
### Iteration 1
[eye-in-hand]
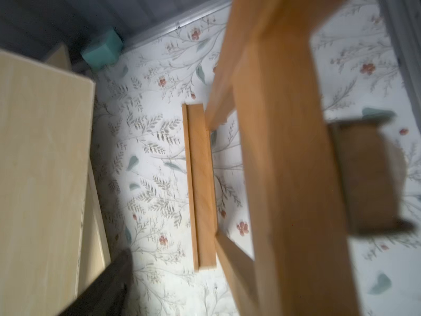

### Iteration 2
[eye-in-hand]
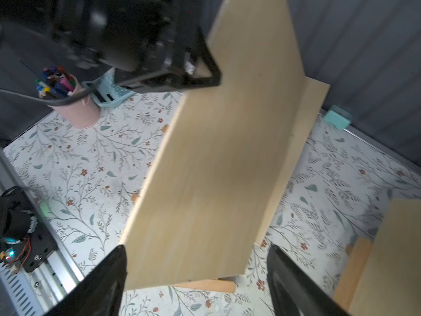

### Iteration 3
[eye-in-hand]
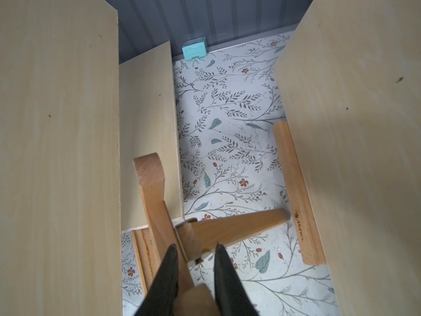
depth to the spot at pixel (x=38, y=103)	0.165 m
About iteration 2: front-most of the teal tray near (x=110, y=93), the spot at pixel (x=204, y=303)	The spot at pixel (x=204, y=303)
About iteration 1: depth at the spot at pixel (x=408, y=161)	0.210 m
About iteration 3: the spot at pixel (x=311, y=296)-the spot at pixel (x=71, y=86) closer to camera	The spot at pixel (x=71, y=86)
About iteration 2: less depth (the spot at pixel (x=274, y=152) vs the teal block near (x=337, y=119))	The spot at pixel (x=274, y=152)
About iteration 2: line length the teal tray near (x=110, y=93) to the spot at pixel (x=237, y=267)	0.564 m
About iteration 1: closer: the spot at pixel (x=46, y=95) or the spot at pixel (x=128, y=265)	The spot at pixel (x=128, y=265)
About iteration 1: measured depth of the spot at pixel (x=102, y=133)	0.329 m
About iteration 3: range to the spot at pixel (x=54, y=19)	0.178 m
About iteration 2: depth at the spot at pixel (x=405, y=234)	0.356 m
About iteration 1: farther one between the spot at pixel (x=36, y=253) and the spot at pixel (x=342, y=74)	The spot at pixel (x=342, y=74)
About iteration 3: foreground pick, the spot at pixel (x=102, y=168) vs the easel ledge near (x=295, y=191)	The spot at pixel (x=102, y=168)
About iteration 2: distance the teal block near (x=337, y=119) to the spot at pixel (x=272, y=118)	0.280 m
